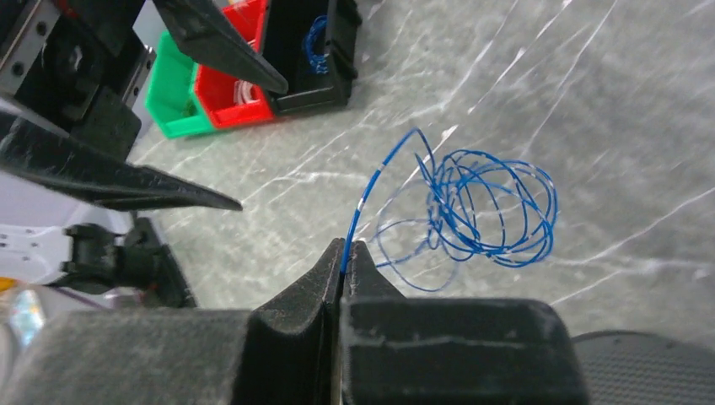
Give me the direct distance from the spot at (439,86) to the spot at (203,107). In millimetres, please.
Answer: 356 millimetres
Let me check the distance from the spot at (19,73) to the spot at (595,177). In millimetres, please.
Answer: 420 millimetres
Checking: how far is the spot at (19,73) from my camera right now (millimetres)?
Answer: 152 millimetres
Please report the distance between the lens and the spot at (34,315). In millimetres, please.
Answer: 722 millimetres
